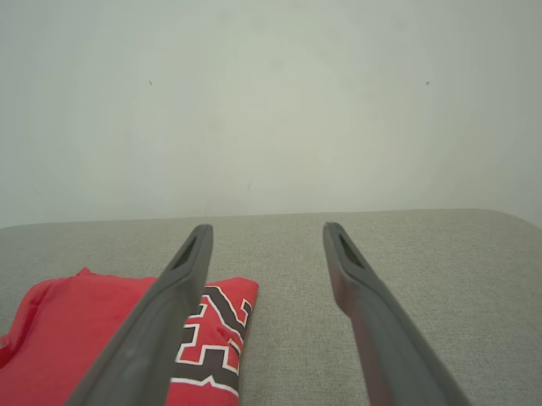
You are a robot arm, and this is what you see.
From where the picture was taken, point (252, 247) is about 0.379 meters away.
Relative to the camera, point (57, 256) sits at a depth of 0.400 meters.
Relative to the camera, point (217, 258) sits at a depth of 0.357 meters.
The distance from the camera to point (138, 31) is 0.580 meters.
